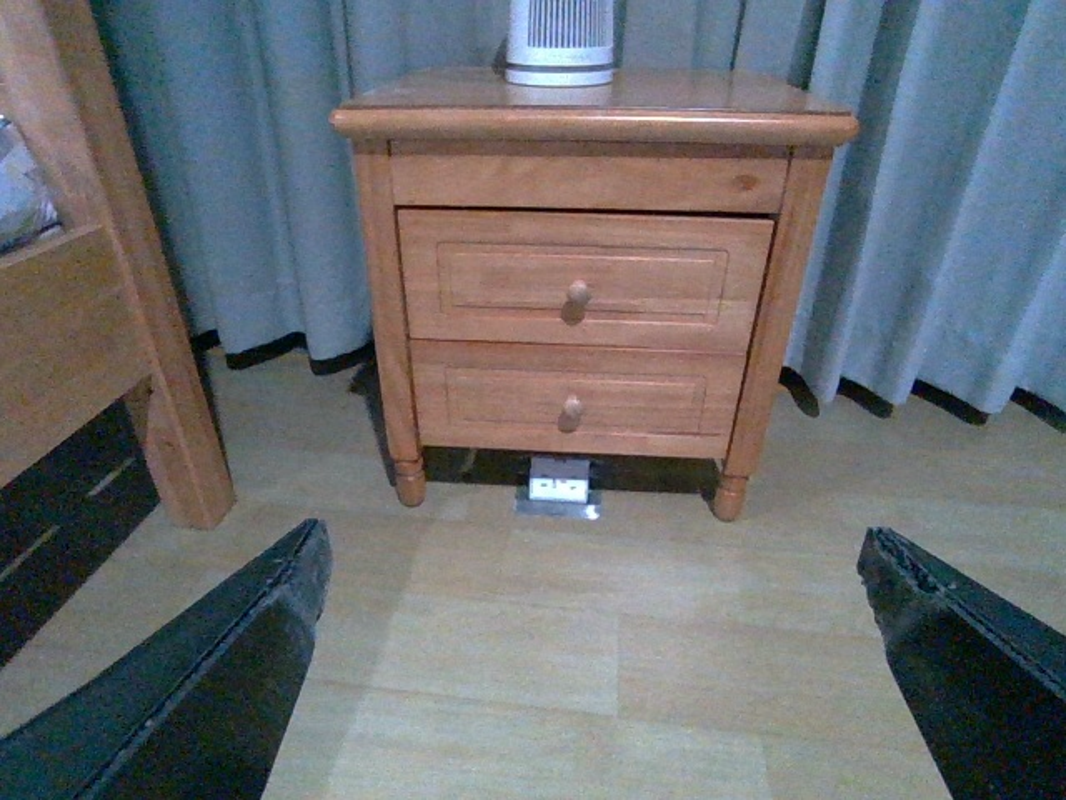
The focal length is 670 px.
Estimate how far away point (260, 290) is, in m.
1.072
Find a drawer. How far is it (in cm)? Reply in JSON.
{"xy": [490, 275], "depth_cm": 66.2}
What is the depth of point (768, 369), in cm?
68.9
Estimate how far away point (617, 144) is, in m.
0.582
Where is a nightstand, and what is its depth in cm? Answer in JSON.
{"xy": [587, 254], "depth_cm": 64.4}
